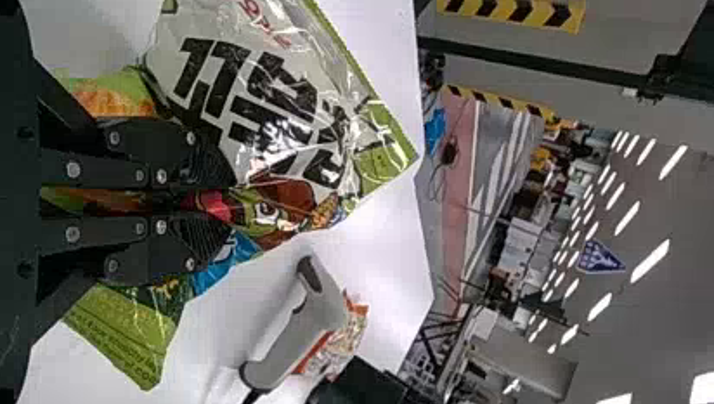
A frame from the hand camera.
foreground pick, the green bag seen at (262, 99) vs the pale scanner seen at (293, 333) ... the green bag
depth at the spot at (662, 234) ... 6.23 m
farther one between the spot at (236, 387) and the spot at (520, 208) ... the spot at (520, 208)
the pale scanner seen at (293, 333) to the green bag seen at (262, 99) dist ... 0.34 m
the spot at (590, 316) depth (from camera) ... 7.55 m
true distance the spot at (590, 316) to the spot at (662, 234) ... 2.23 m
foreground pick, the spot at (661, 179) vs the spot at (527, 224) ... the spot at (661, 179)
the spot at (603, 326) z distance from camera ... 6.82 m
